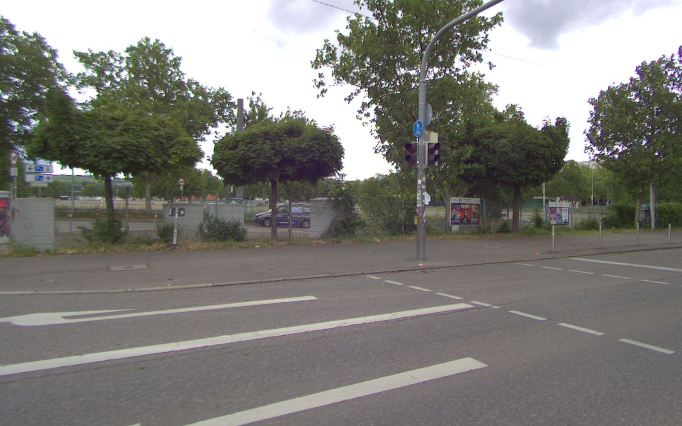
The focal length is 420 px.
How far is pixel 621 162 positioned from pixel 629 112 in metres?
5.19

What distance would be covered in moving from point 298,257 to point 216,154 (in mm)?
4380

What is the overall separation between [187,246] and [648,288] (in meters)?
10.2

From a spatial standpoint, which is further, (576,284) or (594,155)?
(594,155)

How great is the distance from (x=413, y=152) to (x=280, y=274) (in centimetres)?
478

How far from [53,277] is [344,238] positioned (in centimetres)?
853

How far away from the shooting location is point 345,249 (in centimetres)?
1175

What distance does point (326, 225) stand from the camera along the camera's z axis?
1499 centimetres

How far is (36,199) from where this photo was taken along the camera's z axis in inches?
404

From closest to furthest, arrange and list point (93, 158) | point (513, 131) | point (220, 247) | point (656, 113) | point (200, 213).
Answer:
point (93, 158) → point (220, 247) → point (200, 213) → point (513, 131) → point (656, 113)

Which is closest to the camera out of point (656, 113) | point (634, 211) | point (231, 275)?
point (231, 275)

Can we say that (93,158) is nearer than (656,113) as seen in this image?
Yes

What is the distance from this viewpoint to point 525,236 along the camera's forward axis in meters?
17.1

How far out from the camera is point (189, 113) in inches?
1205

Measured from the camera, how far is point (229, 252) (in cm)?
1033

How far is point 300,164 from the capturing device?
521 inches

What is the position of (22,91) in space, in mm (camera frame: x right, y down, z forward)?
(-22624, -8277, 28964)

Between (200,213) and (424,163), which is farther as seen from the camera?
(200,213)

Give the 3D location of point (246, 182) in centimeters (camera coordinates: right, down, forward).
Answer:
(-328, -101, 1436)

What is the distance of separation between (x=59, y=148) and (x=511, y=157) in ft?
52.1

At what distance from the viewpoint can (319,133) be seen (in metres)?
12.5

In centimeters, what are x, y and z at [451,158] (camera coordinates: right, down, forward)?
(422, -200, 1625)

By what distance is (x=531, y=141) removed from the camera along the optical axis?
17.0 meters
